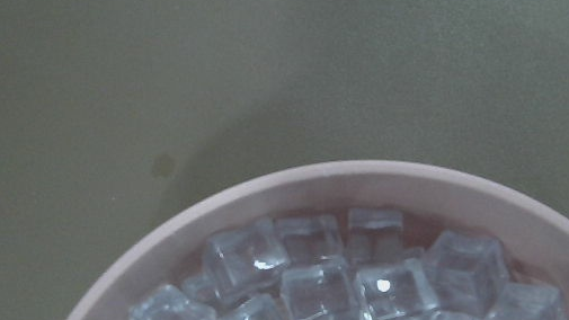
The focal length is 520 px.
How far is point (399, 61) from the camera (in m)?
0.240
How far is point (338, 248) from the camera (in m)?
0.192
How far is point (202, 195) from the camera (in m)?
0.241
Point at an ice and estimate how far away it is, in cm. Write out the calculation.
Pixel: (467, 270)
Edge pixels: (425, 267), (507, 281)
Size in pixels = sqrt((507 - 425)^2 + (281 - 267)^2) = 83 px
Actual size ≈ 2.8 cm
Distance from the camera = focal length * actual size / size in pixels = 520 * 2.8 / 83 = 17.5 cm
